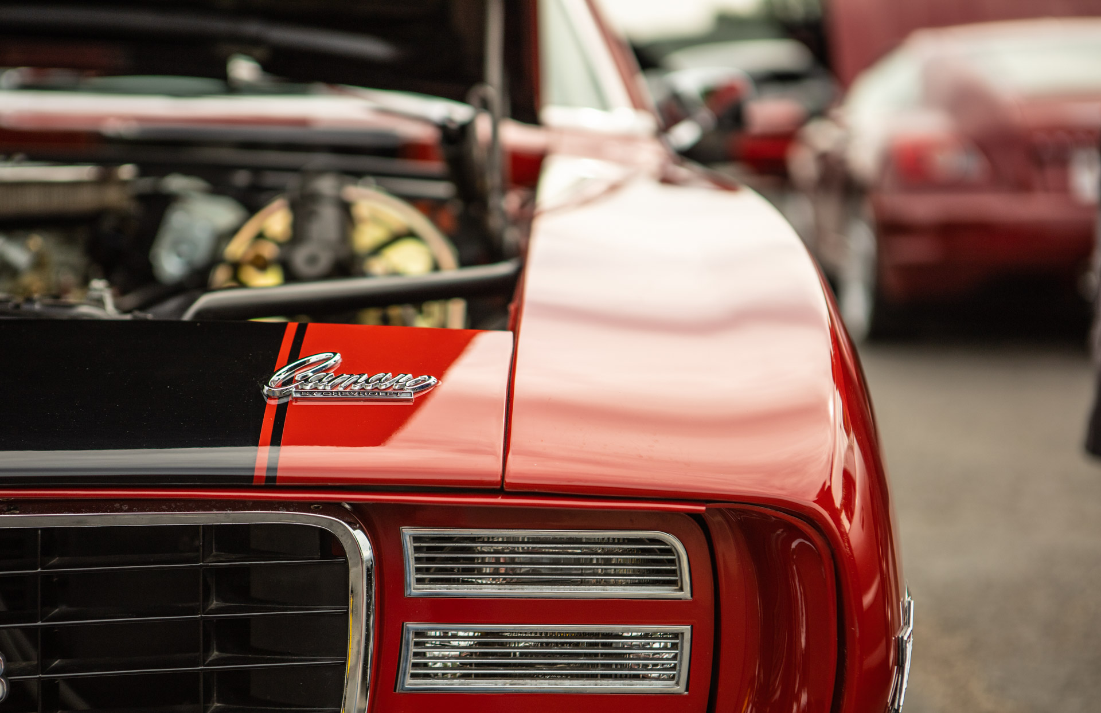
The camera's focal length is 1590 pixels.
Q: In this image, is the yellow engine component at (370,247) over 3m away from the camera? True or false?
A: false
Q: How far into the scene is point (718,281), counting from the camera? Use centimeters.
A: 142
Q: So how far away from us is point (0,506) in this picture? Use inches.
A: 46
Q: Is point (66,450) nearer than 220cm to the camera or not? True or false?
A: true
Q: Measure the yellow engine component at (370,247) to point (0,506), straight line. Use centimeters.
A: 83
